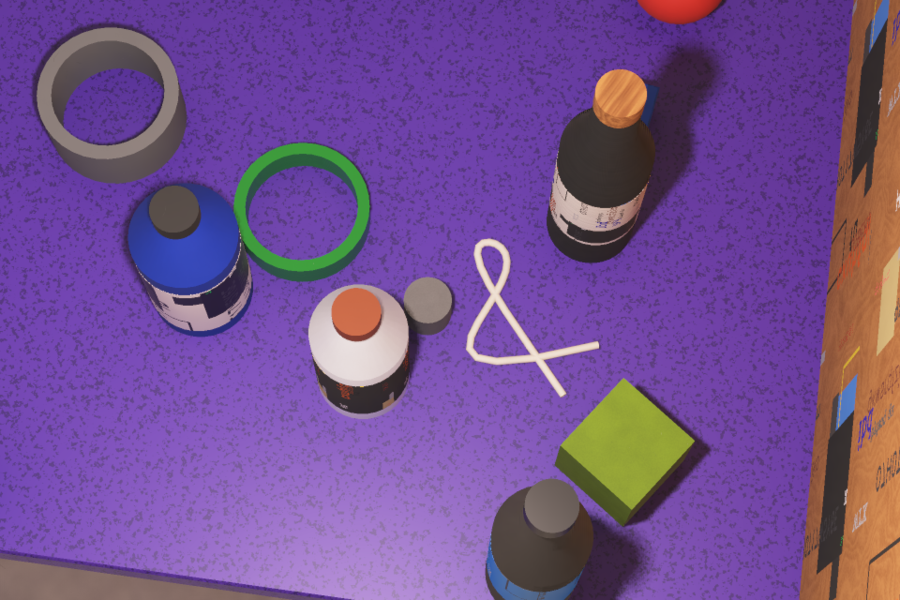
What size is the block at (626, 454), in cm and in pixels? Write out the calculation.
Real span ≈ 6.3 cm
Opposite edges: (586, 418), (659, 485)
Apparent span = √((659 − 586)² + (485 − 418)²) = 99 px
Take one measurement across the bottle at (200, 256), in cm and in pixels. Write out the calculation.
Real span ≈ 6.6 cm
Opposite edges: (140, 277), (242, 243)
Apparent span = √((242 − 140)² + (277 − 243)²) = 108 px
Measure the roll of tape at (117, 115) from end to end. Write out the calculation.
Real span ≈ 10.5 cm
Opposite edges: (79, 35), (147, 175)
Apparent span = √((147 − 79)² + (175 − 35)²) = 156 px
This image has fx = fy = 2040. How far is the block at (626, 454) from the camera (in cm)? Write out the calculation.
Depth = focal length × real span / apparent span = 2040 × 6.3 / 99 = 129.8 cm
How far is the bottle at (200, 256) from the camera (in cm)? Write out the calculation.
Depth = focal length × real span / apparent span = 2040 × 6.6 / 108 = 124.7 cm
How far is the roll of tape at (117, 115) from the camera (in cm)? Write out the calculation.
Depth = focal length × real span / apparent span = 2040 × 10.5 / 156 = 137.3 cm
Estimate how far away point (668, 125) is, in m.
1.423
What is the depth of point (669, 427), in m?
1.299
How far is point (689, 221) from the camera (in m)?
1.403
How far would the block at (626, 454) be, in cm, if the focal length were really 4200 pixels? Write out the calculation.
Depth = focal length × real span / apparent span = 4200 × 6.3 / 99 = 267.3 cm
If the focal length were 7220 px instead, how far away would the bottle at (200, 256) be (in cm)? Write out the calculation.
Depth = focal length × real span / apparent span = 7220 × 6.6 / 108 = 441.2 cm
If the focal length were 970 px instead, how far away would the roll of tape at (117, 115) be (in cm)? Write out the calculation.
Depth = focal length × real span / apparent span = 970 × 10.5 / 156 = 65.3 cm
